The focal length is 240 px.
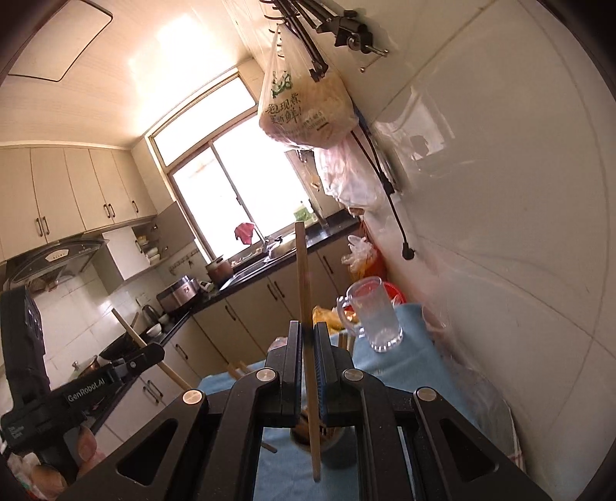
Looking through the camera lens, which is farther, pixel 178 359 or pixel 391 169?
pixel 178 359

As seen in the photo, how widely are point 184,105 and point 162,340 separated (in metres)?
2.173

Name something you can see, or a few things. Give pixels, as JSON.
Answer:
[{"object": "clear glass mug", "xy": [376, 315]}]

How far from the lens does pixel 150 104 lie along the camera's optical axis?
1423 millimetres

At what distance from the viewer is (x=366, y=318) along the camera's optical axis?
47.2 centimetres

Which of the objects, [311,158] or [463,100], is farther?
[311,158]

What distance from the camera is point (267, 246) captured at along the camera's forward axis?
1876 mm

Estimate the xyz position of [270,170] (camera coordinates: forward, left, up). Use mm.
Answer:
(1957, 292, 846)

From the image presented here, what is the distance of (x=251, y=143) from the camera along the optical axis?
6.219ft

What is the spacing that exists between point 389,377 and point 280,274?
1219mm

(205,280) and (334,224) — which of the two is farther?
(205,280)

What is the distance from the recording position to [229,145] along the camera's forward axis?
6.283 ft

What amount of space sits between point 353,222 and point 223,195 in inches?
50.50

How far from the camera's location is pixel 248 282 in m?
1.591

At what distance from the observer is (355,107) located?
1.489 feet

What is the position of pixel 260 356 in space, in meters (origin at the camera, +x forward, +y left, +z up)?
(1.769, 0.343, -0.715)

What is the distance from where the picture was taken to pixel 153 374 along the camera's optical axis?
107.0 cm

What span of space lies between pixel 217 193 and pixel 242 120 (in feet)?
2.422
